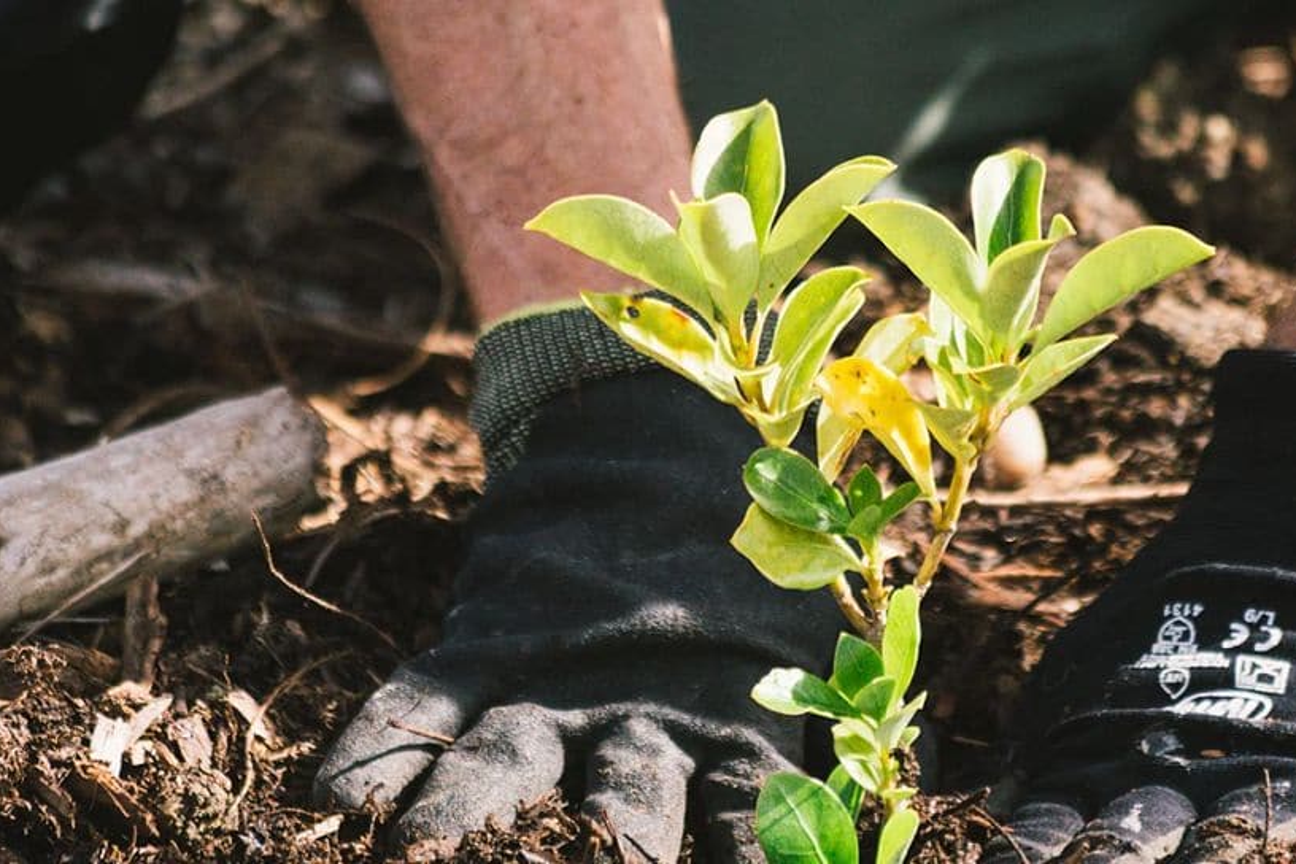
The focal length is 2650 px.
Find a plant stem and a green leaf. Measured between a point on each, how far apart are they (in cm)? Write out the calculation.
Plant stem: pixel (947, 521), depth ≈ 78.0 cm
Green leaf: pixel (1118, 275), depth ≈ 73.3 cm
Gap across the image ≈ 8.3 cm
Depth gap = 78.0 - 73.3 = 4.7 cm
Total distance = √(gap across the image² + depth gap²) = √(8.3² + 4.7²) = 9.5 cm
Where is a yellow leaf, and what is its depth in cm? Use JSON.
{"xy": [880, 412], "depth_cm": 75.0}
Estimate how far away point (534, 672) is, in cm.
90.4
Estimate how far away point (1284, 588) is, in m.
0.891
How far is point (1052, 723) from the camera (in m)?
0.908
